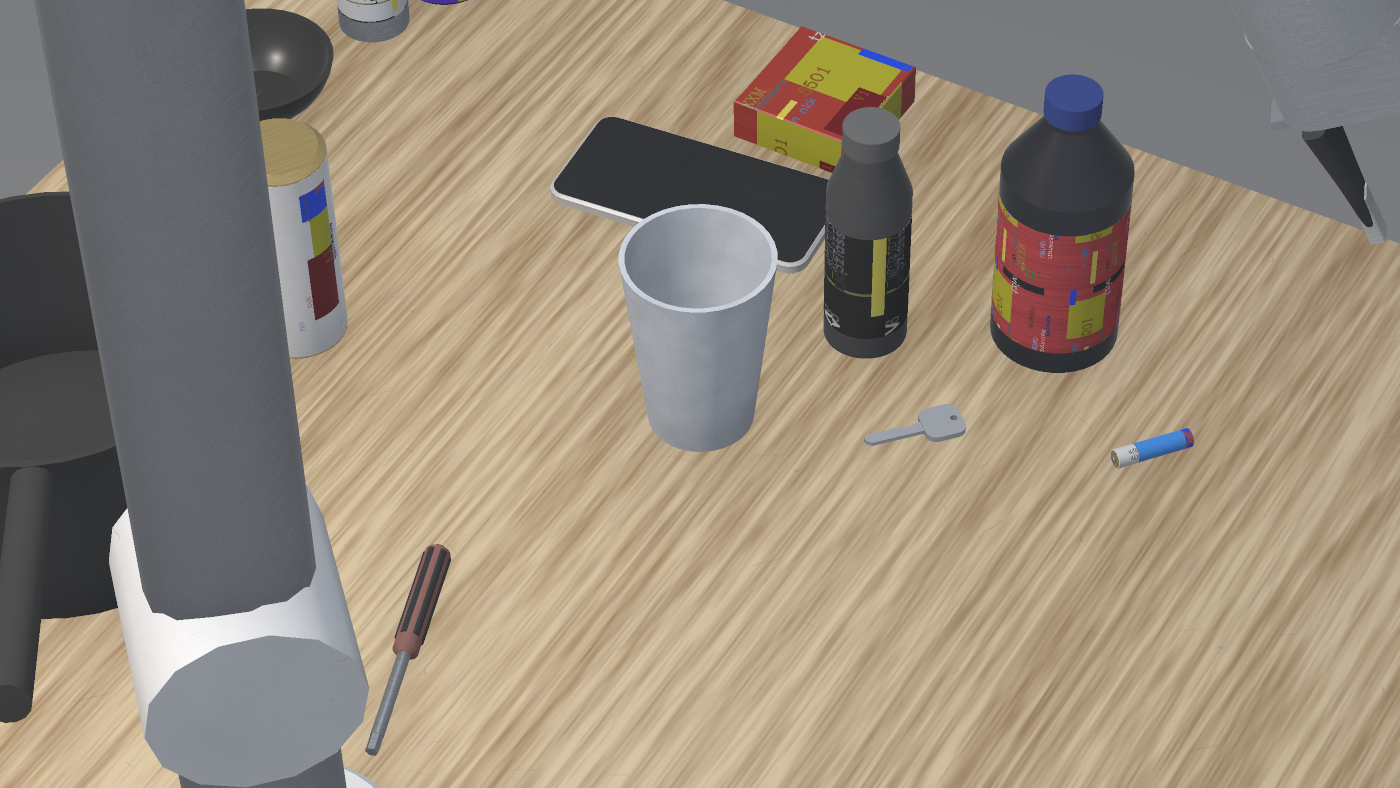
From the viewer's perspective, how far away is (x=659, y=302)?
66.01 inches

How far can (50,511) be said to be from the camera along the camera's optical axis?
1.585 metres

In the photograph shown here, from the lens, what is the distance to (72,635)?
1.676m

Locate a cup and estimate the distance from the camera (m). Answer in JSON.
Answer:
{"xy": [699, 345], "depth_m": 1.692}

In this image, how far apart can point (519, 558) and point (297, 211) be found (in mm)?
217

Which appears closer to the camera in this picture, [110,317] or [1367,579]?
[110,317]

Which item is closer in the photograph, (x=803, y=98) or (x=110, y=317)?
(x=110, y=317)

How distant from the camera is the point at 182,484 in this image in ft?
4.278

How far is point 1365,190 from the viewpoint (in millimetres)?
1436

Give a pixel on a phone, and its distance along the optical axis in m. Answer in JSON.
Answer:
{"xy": [687, 172], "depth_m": 1.906}

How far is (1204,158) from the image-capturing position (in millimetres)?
3255

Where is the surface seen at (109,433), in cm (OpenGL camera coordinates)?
(-31.5, -2.1, -177.1)

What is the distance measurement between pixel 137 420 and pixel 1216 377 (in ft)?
2.336

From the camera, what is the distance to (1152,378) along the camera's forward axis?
5.890 ft

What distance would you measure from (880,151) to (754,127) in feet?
0.729

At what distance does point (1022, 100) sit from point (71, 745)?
6.124 feet

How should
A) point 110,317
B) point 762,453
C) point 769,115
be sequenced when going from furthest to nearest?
point 769,115
point 762,453
point 110,317

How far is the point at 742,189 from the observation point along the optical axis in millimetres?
1895

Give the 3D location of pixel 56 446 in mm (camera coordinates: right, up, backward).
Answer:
(-342, -28, -1764)
